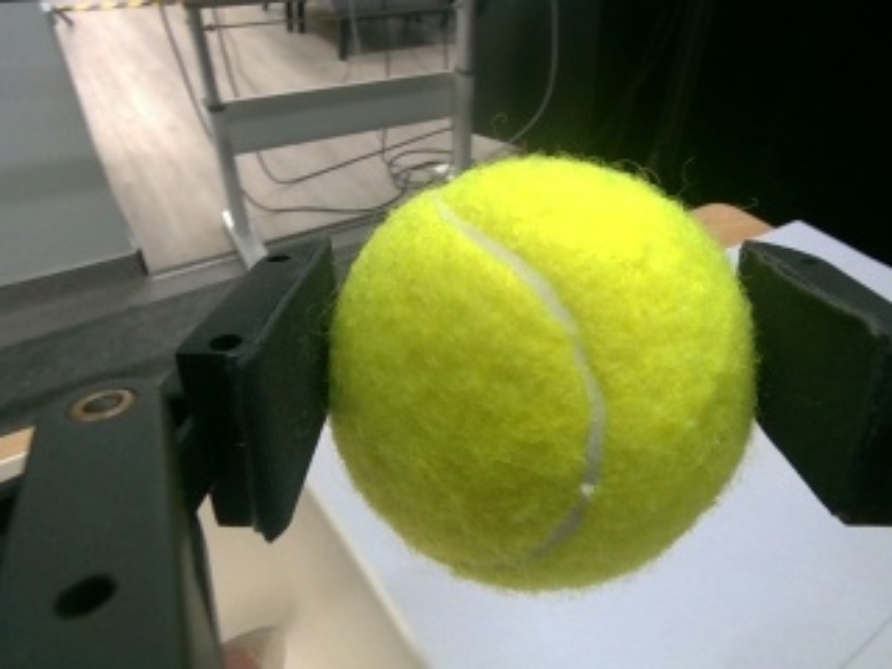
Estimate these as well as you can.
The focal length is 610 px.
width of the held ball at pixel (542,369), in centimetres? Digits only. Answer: 6.7
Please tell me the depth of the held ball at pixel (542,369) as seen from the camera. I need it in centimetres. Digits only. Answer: 8.0
